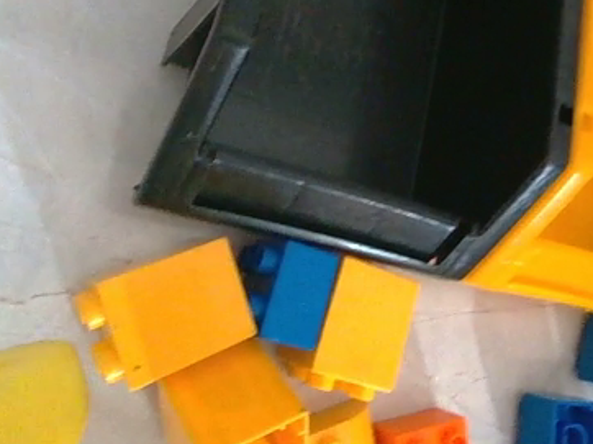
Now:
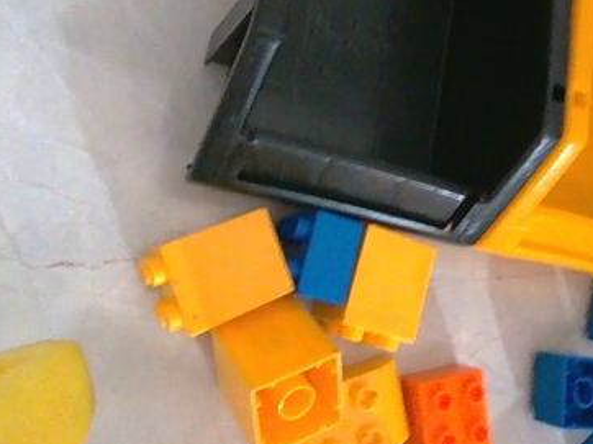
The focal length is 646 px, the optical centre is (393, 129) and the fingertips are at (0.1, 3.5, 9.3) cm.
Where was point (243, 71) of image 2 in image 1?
[204, 79]
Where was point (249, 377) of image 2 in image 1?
[199, 443]
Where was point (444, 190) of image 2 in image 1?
[432, 220]
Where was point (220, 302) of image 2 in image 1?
[167, 350]
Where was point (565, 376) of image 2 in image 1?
[555, 423]
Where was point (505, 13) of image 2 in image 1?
[504, 21]
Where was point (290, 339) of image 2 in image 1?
[250, 397]
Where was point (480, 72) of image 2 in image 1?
[474, 86]
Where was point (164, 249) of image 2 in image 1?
[103, 287]
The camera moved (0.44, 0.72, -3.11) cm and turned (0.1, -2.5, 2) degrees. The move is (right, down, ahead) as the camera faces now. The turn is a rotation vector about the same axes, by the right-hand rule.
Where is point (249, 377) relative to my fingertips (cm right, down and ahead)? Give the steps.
Same point in image 1: (199, 443)
Lens distortion: small
Corrected for the turn = (199, 443) rotated by (-0.1, 2.5, -2) degrees = (240, 447)
Disparity in y = 447 − 377 = 70 px
Pixels from centre = 447 − 129 = 318 px
Depth = (focal length × move down − pixels from centre × move ahead) ÷ disparity = (646 × 0.72 − 318 × (-3.11)) ÷ 70 = (465.12 − (-988.98)) ÷ 70 = 1454.1 ÷ 70 = 20.8 cm
Right of the camera = (x − centre x) × depth ÷ focal length = (249 − 393) × 20.8 ÷ 646 = -4.6 cm
Down from the camera = (y − centre y) × depth ÷ focal length = (377 − 129) × 20.8 ÷ 646 = 8.0 cm
Offset = (right, down, depth) − fingertips = (-4.6, 8.0, 20.8) − (0.1, 3.5, 9.3) = (-4.7, 4.5, 11.5) cm
Between the fingers? no
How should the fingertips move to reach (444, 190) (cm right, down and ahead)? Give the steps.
Same point in image 1: (432, 220)
Lens distortion: small
Corrected for the turn = (432, 220) rotated by (-0.1, 2.5, -2) degrees = (464, 220)
Disparity in y = 220 − 190 = 30 px
Pixels from centre = 220 − 129 = 91 px
Depth = (focal length × move down − pixels from centre × move ahead) ÷ disparity = (646 × 0.72 − 91 × (-3.11)) ÷ 30 = (465.12 − (-283.01)) ÷ 30 = 748.13 ÷ 30 = 24.9 cm
Right of the camera = (x − centre x) × depth ÷ focal length = (444 − 393) × 24.9 ÷ 646 = 2.0 cm
Down from the camera = (y − centre y) × depth ÷ focal length = (190 − 129) × 24.9 ÷ 646 = 2.4 cm
Offset = (right, down, depth) − fingertips = (2.0, 2.4, 24.9) − (0.1, 3.5, 9.3) = (1.9, -1.1, 15.6) cm
Between the fingers? no
